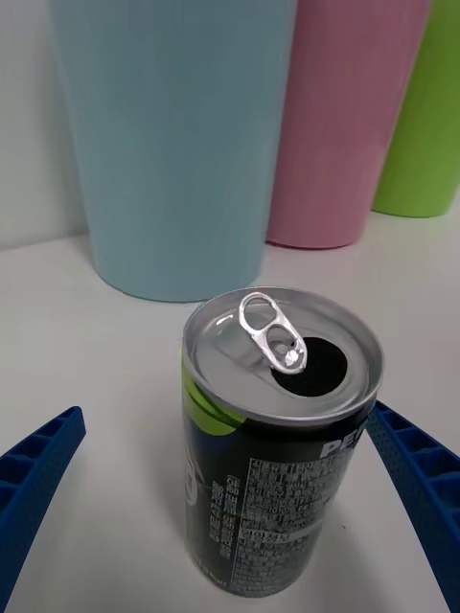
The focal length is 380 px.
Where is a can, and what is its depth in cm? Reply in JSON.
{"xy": [277, 441], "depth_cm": 8.3}
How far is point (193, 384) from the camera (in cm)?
9.0
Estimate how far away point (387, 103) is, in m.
0.32
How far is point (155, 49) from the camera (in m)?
0.20
